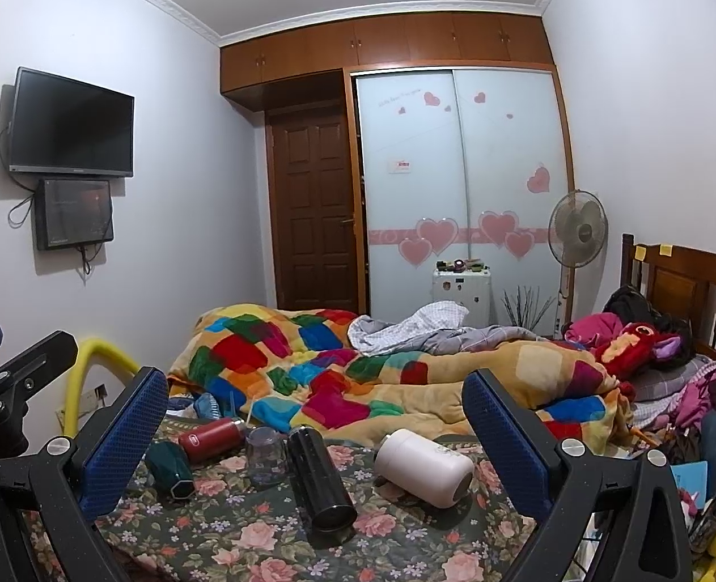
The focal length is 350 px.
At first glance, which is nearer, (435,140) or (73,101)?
(73,101)

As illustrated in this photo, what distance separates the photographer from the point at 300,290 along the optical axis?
3.14 metres

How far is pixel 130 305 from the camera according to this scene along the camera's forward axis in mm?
1488

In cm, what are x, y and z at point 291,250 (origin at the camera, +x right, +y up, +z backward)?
(-58.9, 36.3, -307.9)

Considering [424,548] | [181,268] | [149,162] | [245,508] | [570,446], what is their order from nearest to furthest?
[570,446] < [424,548] < [245,508] < [149,162] < [181,268]

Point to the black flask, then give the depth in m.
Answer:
[321, 476], 0.435 m

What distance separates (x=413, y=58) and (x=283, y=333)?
1999 mm

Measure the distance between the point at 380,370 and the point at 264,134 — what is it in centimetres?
265.4

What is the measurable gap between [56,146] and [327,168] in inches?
87.37

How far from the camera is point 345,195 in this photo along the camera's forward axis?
113.51 inches

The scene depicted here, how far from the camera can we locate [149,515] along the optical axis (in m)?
0.38

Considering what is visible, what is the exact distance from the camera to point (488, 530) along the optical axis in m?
0.38

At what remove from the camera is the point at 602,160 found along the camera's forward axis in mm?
1552

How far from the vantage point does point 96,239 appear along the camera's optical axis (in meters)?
1.18

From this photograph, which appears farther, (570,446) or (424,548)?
(424,548)

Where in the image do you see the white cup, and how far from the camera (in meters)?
[423,467], 0.428 meters

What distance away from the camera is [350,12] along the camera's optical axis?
193.2cm

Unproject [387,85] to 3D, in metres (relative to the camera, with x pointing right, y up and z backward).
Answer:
(0.241, 1.392, -2.102)

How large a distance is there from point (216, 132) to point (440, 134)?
1609 mm
